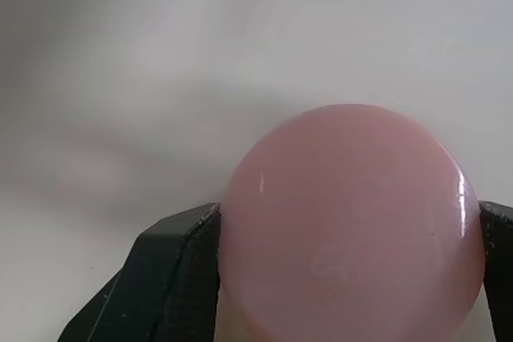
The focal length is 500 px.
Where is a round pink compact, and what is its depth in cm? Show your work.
Position in the image: (354, 251)
Edges: (242, 312), (461, 172)
Apparent size = sqrt((461 - 242)^2 + (312 - 172)^2) = 260 px
Real size: about 4.9 cm
Distance = focal length * real size / apparent size = 500 * 4.9 / 260 = 9.4 cm
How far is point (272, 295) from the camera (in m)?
0.088
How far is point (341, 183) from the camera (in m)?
0.095
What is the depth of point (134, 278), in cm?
6.9
